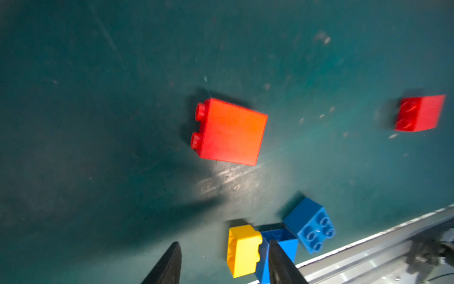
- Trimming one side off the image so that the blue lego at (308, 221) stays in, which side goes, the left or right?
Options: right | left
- left
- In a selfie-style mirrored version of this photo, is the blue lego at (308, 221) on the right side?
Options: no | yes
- no
